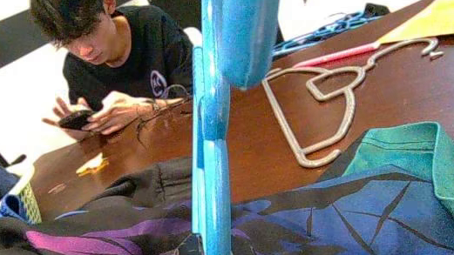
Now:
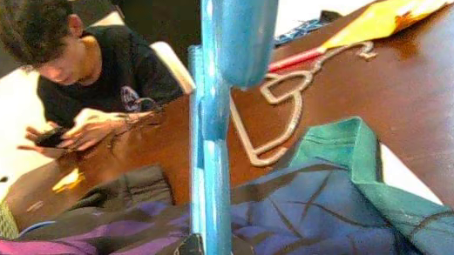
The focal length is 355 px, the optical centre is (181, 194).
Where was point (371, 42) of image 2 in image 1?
[435, 39]
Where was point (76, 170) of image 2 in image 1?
[100, 154]
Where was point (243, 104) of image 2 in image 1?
[285, 99]
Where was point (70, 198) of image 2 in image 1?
[94, 184]
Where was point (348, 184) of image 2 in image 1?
[431, 199]
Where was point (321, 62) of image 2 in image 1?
[375, 58]
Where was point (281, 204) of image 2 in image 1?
[349, 214]
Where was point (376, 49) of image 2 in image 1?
[441, 47]
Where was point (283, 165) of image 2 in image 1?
[340, 170]
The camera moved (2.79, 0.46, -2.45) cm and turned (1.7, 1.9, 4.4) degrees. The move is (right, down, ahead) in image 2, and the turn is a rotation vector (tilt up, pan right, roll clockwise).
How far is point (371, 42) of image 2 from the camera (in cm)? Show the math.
In image 1: (435, 39)
Lens distortion: small
Corrected for the turn = (435, 39) rotated by (-1.7, -1.9, -4.4) degrees = (403, 37)
Parallax in x = 403 - 371 = 32 px
Pixels from centre = 403 - 181 = 222 px
Depth = (focal length × move right - pixels from centre × move ahead) / parallax = (355 × 2.79 - 222 × (-2.45)) / 32 = (990.45 - (-543.9)) / 32 = 1534.35 / 32 = 47.9 cm
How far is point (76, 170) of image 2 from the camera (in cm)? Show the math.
In image 1: (100, 154)
Lens distortion: small
Corrected for the turn = (100, 154) rotated by (-1.7, -1.9, -4.4) degrees = (85, 171)
Parallax in x = 85 - 76 = 9 px, too small to triangulate
Estimated depth ≈ 76.7 cm
